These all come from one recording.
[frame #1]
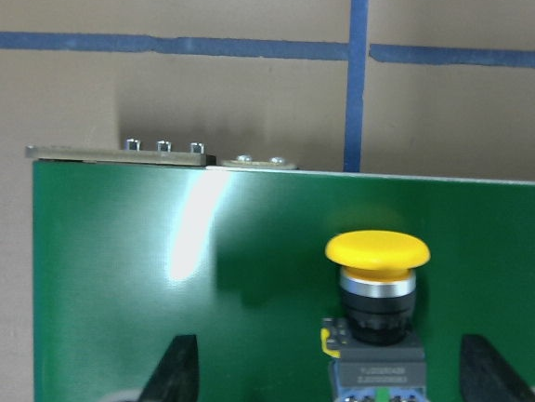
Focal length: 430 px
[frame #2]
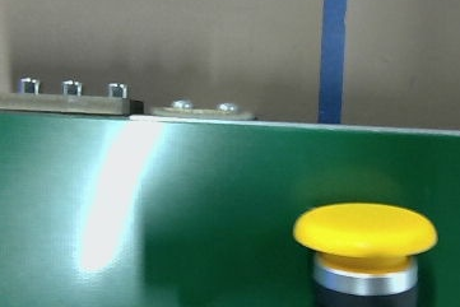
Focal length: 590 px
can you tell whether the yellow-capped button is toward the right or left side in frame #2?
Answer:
right
